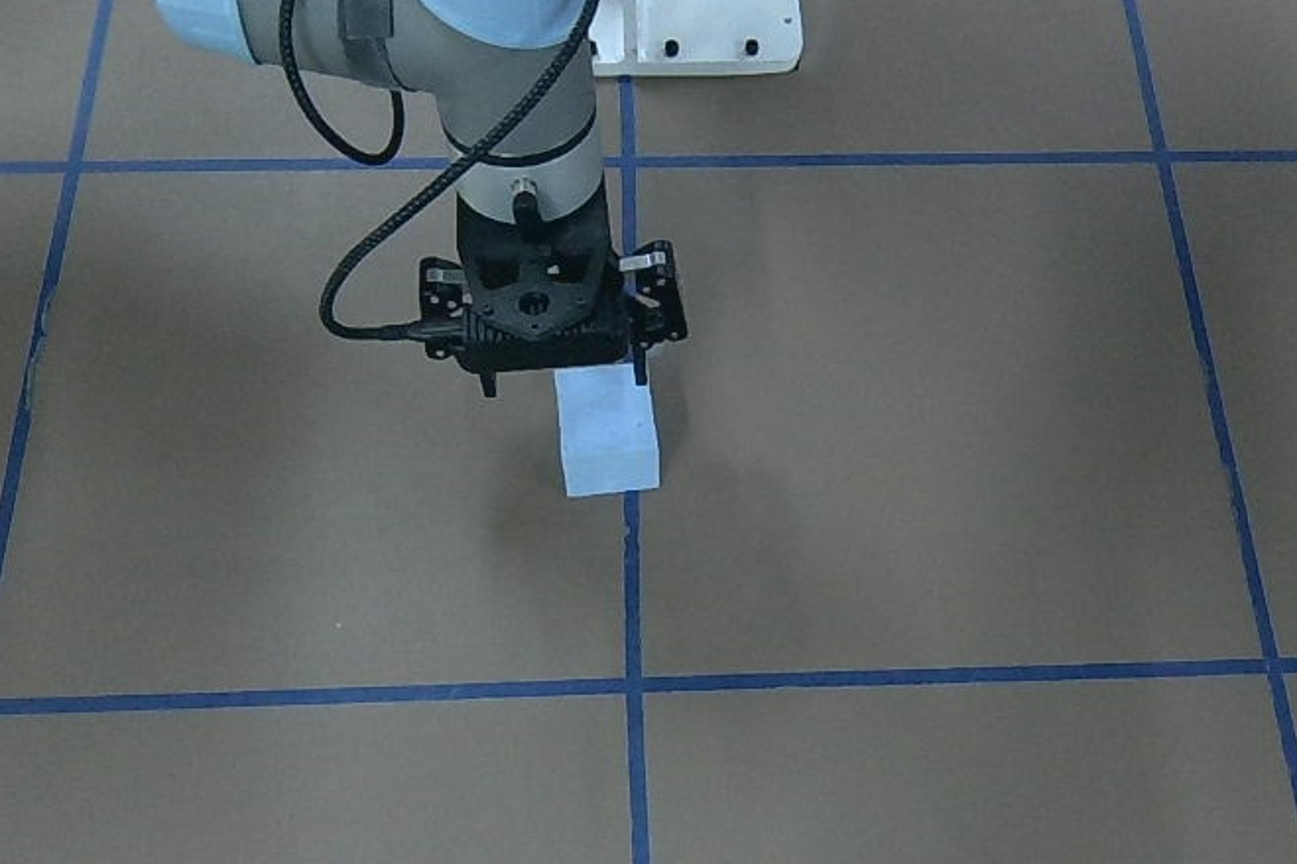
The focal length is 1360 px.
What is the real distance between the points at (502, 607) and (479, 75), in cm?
35.9
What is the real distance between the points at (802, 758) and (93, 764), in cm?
41.8
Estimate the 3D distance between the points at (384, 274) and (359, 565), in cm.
21.9
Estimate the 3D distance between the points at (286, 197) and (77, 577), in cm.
30.7
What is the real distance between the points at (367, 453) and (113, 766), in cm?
24.3
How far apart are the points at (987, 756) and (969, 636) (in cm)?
7.6
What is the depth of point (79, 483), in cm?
87.5
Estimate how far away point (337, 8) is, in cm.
58.7
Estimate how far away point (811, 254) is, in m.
0.970
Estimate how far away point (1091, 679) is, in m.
0.849
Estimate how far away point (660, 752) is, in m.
0.817
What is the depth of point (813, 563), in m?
0.874
